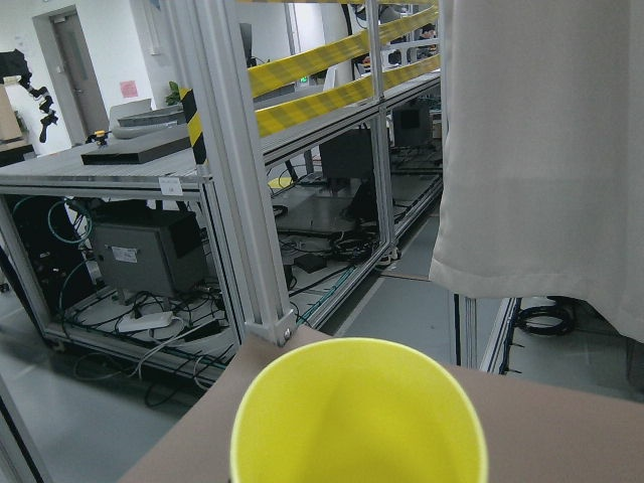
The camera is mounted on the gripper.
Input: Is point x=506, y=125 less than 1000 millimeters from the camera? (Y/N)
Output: Y
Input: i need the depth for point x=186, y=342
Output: 1762 millimeters
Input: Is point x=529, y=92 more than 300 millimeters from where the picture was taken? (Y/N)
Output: Y
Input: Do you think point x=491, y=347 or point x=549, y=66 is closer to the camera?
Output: Point x=549, y=66
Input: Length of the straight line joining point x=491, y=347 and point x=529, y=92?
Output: 935 millimeters
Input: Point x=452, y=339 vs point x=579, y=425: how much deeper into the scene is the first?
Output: 790 millimeters
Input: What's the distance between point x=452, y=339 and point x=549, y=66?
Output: 609 millimeters
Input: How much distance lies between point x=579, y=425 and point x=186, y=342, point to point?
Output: 1635 millimeters
